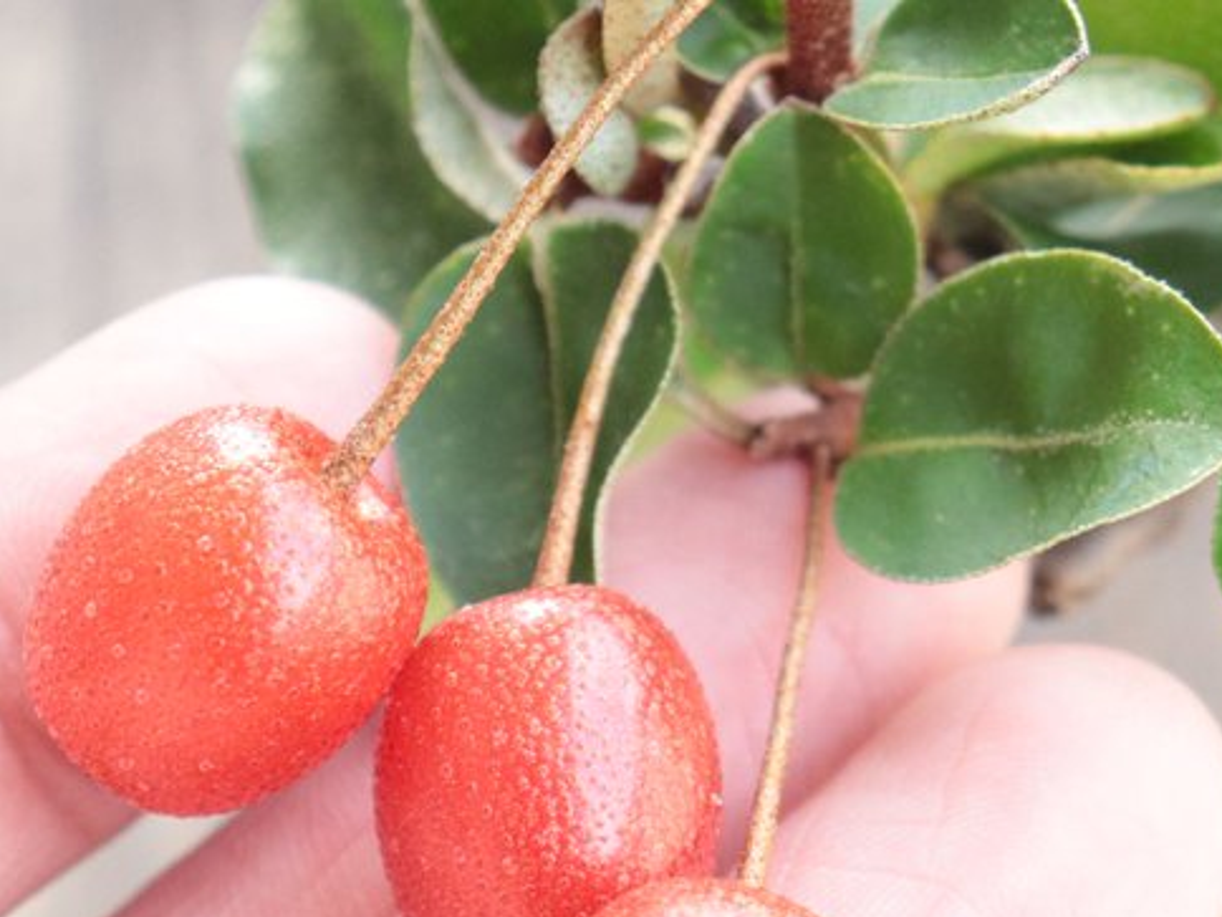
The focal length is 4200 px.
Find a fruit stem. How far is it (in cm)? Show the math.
Position in the image: (619, 329)
Edge pixels: (536, 582), (761, 56)
Apparent size = √((761 − 536)² + (582 − 56)²) = 572 px
Real size ≈ 2.6 cm
Distance = focal length × real size / apparent size = 4200 × 2.6 / 572 = 19.1 cm
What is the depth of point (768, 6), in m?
0.194
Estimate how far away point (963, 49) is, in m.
0.185
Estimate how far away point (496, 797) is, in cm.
18.6
